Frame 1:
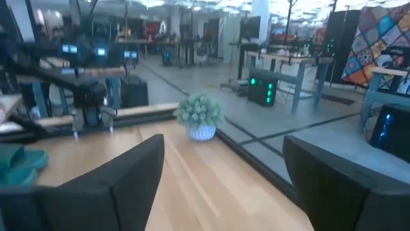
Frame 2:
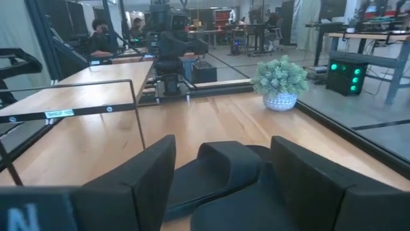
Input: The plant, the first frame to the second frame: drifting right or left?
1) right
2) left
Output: 1
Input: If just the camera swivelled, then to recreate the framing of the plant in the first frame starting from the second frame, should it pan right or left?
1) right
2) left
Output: 1
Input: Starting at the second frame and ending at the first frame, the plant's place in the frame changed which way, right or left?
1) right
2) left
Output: 2
